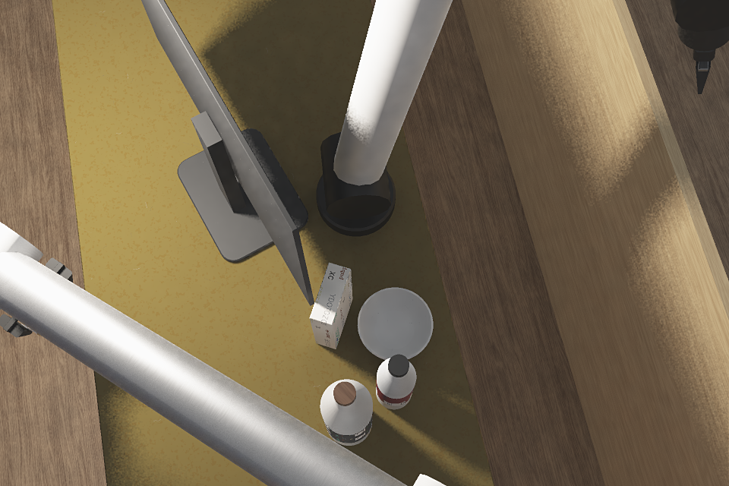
Q: Estimate how far from the lens the bottle at [347, 411] is. Give it in metres. A rough figure will do.
A: 1.2
Q: The surface at [709, 108] or the bowl at [395, 323]: which one is nearer the camera?
A: bowl at [395, 323]
Q: What's the straight distance from the surface at [144, 212] over to the box at [332, 305]? Give it in metres. A rough figure will do.
A: 0.4
